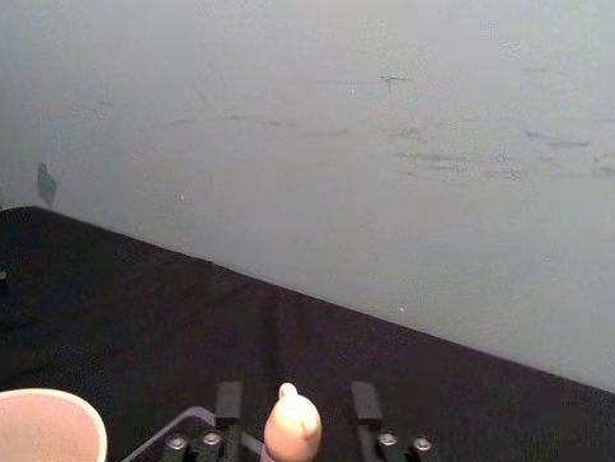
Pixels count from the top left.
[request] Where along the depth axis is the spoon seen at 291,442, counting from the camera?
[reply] 5.5 inches.
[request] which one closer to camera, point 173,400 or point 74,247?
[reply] Point 173,400.
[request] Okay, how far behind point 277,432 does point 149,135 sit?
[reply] 17.8 inches.
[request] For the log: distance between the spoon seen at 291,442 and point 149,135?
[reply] 20.5 inches.
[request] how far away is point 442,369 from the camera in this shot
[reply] 16.0 inches.
